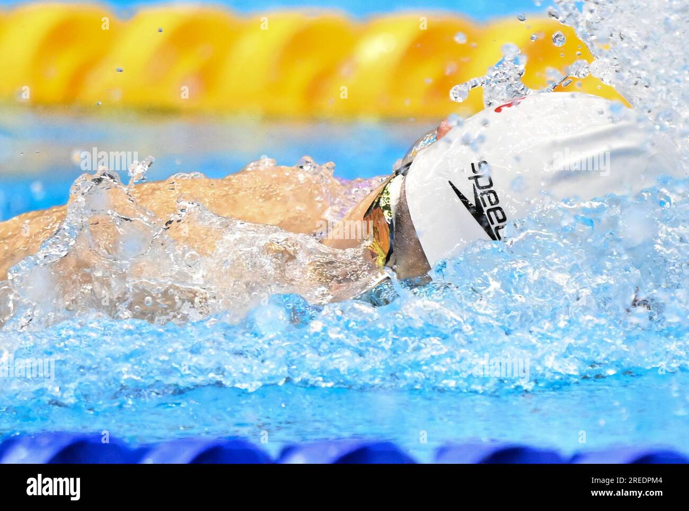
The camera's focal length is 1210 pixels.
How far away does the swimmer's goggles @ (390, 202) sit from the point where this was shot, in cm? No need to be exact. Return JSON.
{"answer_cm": 98}
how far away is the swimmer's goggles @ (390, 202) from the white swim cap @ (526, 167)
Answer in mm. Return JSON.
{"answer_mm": 118}
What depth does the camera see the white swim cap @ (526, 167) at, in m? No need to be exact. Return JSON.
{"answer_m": 0.93}
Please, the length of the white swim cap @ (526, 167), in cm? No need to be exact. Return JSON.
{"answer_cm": 21}
